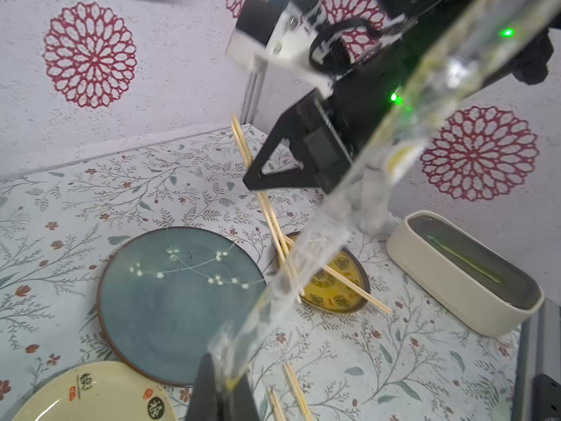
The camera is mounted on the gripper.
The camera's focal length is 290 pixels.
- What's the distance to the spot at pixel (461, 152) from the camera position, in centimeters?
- 64.9 cm
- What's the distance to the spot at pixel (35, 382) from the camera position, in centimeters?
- 24.2 cm
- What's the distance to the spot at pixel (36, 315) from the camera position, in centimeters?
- 28.0 cm
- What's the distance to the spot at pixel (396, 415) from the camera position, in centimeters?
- 36.2 cm
